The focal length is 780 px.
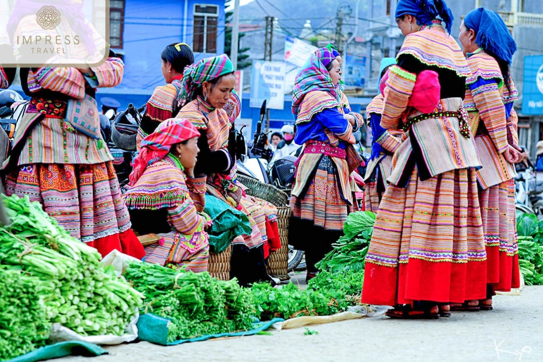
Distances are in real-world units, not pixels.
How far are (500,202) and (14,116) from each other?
427 centimetres

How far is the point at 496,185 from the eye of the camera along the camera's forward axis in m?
6.05

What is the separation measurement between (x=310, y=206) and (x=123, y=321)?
411 centimetres

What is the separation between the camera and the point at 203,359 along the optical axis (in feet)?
12.4

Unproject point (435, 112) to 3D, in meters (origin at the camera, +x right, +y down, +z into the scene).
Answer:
(1.14, -0.47, 5.38)

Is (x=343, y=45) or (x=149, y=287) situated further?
(x=343, y=45)

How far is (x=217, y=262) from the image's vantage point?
6.05 meters

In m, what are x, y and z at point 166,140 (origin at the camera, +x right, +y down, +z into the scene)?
(-0.72, -0.28, 5.36)

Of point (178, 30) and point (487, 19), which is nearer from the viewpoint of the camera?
point (487, 19)

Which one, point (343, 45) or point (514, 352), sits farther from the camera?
point (343, 45)

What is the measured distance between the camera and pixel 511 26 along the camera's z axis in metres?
46.9

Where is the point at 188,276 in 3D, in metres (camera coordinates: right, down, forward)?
(-0.46, 0.53, 4.31)

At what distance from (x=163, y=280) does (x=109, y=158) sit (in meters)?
1.13

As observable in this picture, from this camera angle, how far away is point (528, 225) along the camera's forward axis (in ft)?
29.6

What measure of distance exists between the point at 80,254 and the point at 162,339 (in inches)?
24.1

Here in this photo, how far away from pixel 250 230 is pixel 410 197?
1.47 metres

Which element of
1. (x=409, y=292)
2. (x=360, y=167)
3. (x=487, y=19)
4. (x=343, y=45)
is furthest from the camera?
(x=343, y=45)

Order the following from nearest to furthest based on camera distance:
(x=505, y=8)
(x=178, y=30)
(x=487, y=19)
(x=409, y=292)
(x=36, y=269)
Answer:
(x=36, y=269), (x=409, y=292), (x=487, y=19), (x=178, y=30), (x=505, y=8)

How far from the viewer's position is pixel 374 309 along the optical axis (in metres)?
5.87

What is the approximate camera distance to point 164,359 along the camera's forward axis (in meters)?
3.71

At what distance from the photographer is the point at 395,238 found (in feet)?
17.4

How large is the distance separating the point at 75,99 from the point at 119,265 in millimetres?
1171

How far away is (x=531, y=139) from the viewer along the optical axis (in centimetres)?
4344
